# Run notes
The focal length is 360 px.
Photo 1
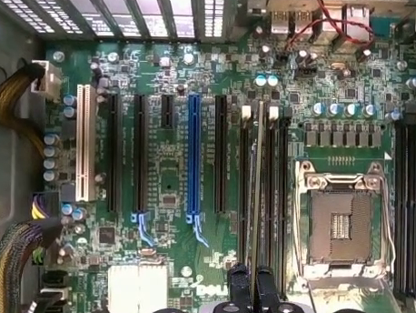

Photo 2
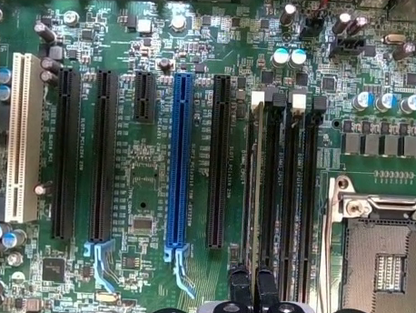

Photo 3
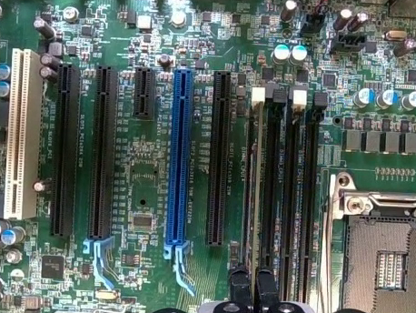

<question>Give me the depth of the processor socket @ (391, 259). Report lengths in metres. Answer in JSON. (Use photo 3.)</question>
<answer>{"estimate_m": 0.184}</answer>
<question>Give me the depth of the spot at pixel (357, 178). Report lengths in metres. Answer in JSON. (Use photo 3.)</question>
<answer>{"estimate_m": 0.189}</answer>
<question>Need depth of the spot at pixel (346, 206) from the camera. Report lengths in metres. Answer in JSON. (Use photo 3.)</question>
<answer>{"estimate_m": 0.184}</answer>
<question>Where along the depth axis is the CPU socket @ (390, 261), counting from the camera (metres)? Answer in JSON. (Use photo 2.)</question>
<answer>{"estimate_m": 0.185}</answer>
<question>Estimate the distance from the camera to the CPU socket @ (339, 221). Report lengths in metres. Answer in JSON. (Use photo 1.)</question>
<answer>{"estimate_m": 0.275}</answer>
